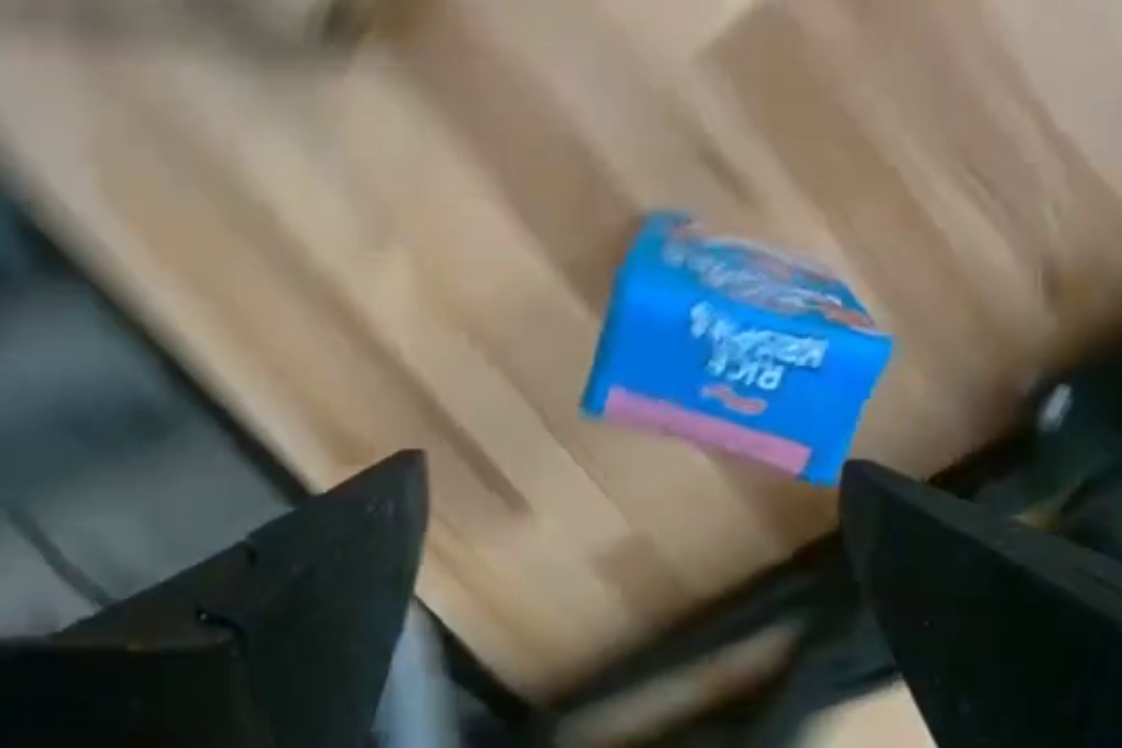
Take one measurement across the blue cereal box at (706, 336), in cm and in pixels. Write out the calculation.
True size ≈ 6.9 cm
Edges: (610, 307), (875, 387)
Size in pixels = √((875 - 610)² + (387 - 307)²) = 277 px
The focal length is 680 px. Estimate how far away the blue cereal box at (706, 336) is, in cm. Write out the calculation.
Distance = focal length × true size / size in pixels = 680 × 6.9 / 277 = 16.9 cm
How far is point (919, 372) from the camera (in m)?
0.287
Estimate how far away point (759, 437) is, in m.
0.178
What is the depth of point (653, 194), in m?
0.282
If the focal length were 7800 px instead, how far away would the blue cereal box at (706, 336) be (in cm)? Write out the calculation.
Distance = focal length × true size / size in pixels = 7800 × 6.9 / 277 = 194.3 cm
